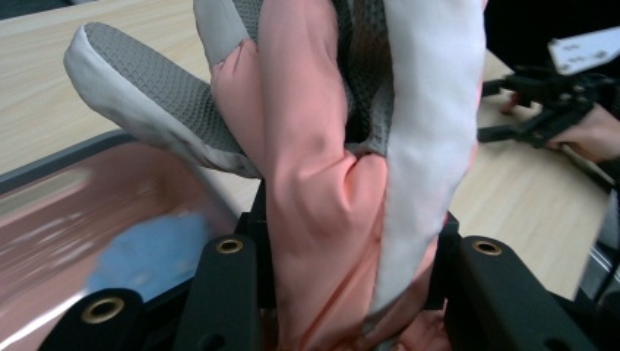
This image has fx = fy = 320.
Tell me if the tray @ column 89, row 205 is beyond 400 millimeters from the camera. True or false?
false
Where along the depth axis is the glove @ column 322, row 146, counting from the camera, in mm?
68
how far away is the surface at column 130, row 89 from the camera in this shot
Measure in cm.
9
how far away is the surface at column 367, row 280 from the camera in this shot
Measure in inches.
3
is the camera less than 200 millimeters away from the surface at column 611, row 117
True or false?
false
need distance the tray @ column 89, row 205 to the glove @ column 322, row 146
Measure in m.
0.23
